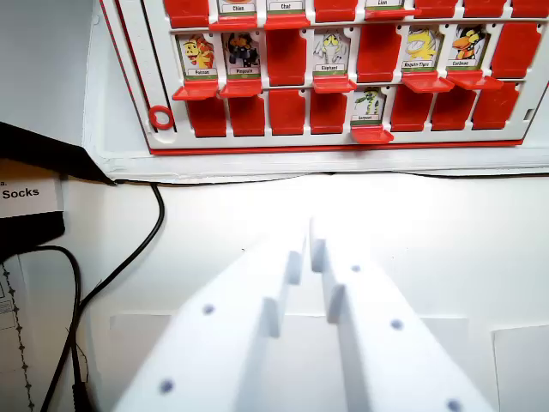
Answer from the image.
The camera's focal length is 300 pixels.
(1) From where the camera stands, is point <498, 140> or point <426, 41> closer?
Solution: I'd say point <426, 41>.
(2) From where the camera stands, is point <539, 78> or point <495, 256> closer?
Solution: I'd say point <539, 78>.
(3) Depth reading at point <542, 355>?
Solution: 23.4 cm from the camera.
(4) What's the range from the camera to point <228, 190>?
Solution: Somewhere near 26.7 cm.
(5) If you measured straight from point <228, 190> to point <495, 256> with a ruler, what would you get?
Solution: It comes to 23.2 cm.
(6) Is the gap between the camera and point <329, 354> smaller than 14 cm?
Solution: No.
